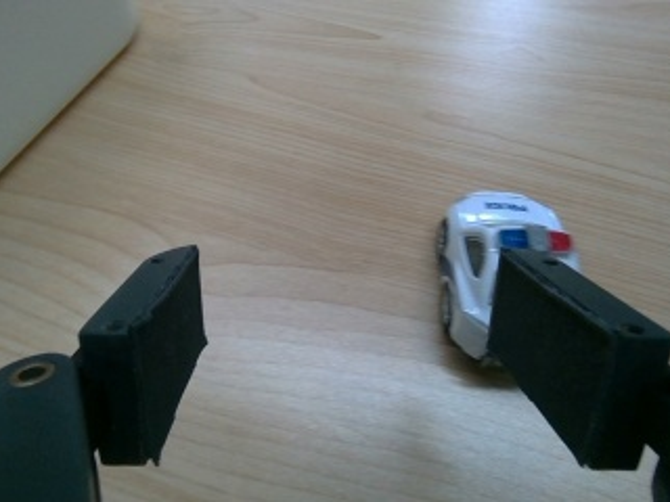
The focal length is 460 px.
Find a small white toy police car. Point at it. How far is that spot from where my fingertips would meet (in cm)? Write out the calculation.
Where the fingertips would meet: at (342, 285), depth ~ 11.2 cm
Small white toy police car: at (490, 224), depth ~ 14.8 cm
Ahead = object depth - fingertip depth = 14.8 - 11.2 = 3.6 cm
Right of the fingertips ~ 5.1 cm
Down from the fingertips ~ -1.7 cm
Total distance = sqrt(ahead**2 + right**2 + down**2) = sqrt(3.6**2 + 5.1**2 + (-1.7)**2) = 6.5 cm
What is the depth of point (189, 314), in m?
0.09
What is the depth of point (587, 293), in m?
0.08
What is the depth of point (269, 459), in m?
0.14
